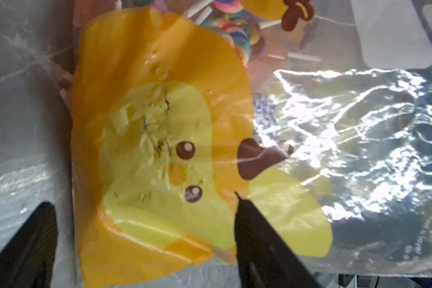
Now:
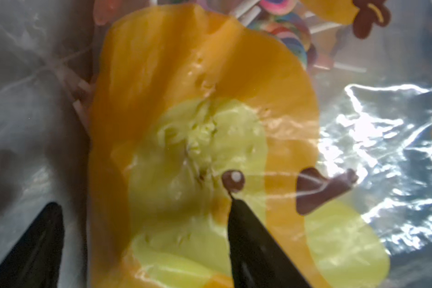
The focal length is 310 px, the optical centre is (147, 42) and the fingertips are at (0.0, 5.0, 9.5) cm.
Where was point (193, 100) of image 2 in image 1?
[149, 84]
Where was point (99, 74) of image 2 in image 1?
[77, 66]
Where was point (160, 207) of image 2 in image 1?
[125, 170]
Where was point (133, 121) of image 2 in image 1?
[101, 101]
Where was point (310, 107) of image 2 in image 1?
[245, 88]
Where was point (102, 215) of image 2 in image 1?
[81, 179]
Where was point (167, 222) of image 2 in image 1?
[132, 182]
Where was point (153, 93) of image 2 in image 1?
[116, 78]
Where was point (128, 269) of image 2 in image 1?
[103, 223]
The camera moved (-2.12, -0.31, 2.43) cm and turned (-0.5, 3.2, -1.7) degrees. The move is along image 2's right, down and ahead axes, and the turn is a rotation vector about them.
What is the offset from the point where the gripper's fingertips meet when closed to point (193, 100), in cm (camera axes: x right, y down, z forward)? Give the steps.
Same point in image 1: (149, 84)
Lens distortion: small
Corrected for the turn = (149, 84) rotated by (0.5, -3.2, 1.7) degrees = (130, 81)
Disparity in x = 130 - 193 = -63 px
Pixels from centre = 130 - 147 = -17 px
Depth = (focal length * move right - pixels from centre * move ahead) / disparity = (310 * (-2.12) - (-17) * 2.43) / (-63) = (-657.2 - (-41.31)) / (-63) = -615.89 / (-63) = 9.8 cm
Right of the camera = (x - centre x) * depth / focal length = (193 - 147) * 9.8 / 310 = 1.5 cm
Down from the camera = (y - centre y) * depth / focal length = (100 - 42) * 9.8 / 310 = 1.8 cm
Offset = (right, down, depth) - fingertips = (1.5, 1.8, 9.8) - (0.0, 5.0, 9.5) = (1.5, -3.2, 0.3) cm
Would the fingertips close on that exact spot? no
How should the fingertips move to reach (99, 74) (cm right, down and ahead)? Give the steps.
Same point in image 1: (77, 66)
Lens distortion: small
Corrected for the turn = (77, 66) rotated by (0.5, -3.2, 1.7) degrees = (58, 61)
Disparity in x = 58 - 99 = -41 px
Pixels from centre = 58 - 147 = -89 px
Depth = (focal length * move right - pixels from centre * move ahead) / disparity = (310 * (-2.12) - (-89) * 2.43) / (-41) = (-657.2 - (-216.27)) / (-41) = -440.93 / (-41) = 10.8 cm
Right of the camera = (x - centre x) * depth / focal length = (99 - 147) * 10.8 / 310 = -1.7 cm
Down from the camera = (y - centre y) * depth / focal length = (74 - 42) * 10.8 / 310 = 1.1 cm
Offset = (right, down, depth) - fingertips = (-1.7, 1.1, 10.8) - (0.0, 5.0, 9.5) = (-1.7, -3.9, 1.3) cm
Would the fingertips close on that exact spot? no
